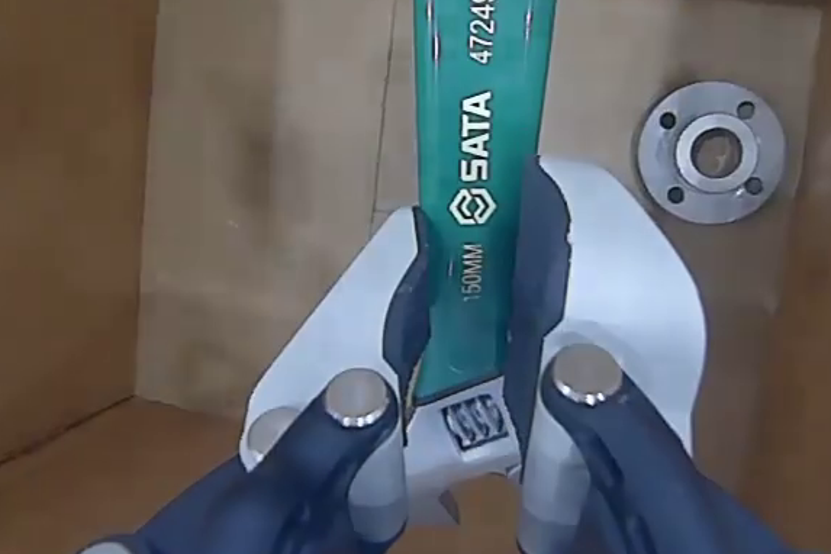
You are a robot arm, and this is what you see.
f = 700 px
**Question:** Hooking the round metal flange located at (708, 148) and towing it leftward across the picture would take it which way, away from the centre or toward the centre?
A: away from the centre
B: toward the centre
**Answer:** B: toward the centre

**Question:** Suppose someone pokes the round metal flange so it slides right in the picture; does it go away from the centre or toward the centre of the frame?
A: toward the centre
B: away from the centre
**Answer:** B: away from the centre

